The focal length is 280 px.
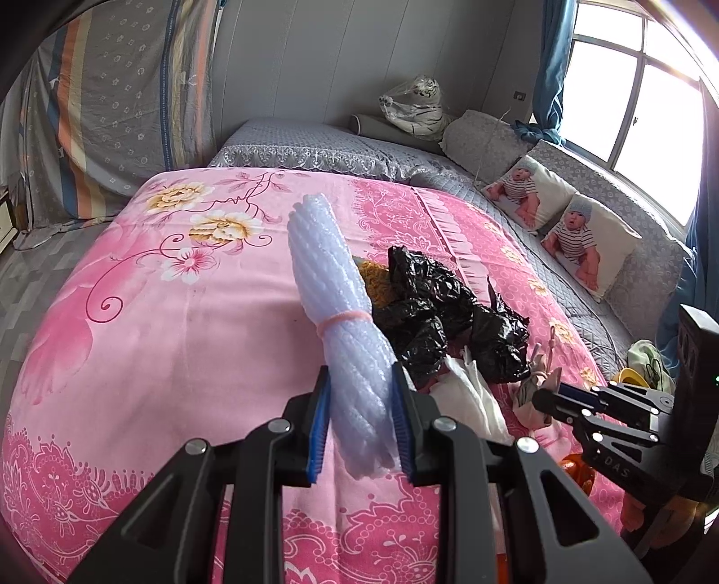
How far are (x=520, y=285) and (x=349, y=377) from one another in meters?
0.349

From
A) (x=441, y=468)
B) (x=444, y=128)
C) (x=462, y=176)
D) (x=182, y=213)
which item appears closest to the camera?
(x=441, y=468)

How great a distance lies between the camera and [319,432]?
8.3 cm

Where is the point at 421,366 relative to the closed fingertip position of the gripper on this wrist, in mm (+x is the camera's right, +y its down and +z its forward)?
(44, 8, 58)

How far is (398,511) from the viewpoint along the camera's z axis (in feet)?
0.459

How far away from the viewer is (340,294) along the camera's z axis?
0.132 m

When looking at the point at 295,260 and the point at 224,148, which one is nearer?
the point at 295,260

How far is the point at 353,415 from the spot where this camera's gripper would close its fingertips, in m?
0.030

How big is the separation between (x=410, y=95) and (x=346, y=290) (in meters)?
2.103

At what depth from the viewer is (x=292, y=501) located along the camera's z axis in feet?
0.435

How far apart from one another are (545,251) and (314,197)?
117.2 cm

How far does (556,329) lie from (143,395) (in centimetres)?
45.3

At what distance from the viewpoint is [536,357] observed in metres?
0.231

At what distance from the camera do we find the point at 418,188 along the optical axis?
543mm

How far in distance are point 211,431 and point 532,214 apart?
4.521 feet

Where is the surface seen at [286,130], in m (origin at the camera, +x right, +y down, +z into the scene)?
(-0.440, -1.044, 1.367)

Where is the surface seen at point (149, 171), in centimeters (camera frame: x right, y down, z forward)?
(-131.2, -83.5, 119.6)

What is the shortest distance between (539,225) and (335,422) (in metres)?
1.355

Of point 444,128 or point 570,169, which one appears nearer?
point 570,169

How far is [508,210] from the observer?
1128 millimetres

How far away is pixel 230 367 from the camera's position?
19.1cm

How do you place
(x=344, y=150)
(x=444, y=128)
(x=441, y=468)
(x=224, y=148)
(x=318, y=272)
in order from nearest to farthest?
(x=441, y=468) < (x=318, y=272) < (x=224, y=148) < (x=344, y=150) < (x=444, y=128)

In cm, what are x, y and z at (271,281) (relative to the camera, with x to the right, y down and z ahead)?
(-8.7, -2.3, 26.3)

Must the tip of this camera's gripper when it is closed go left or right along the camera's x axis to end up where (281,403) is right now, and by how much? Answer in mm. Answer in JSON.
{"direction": "left", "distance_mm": 55}

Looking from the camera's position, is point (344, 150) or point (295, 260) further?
point (344, 150)

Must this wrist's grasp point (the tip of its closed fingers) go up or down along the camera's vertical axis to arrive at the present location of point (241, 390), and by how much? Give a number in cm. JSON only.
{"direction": "down", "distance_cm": 2.6}

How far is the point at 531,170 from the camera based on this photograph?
1.089m
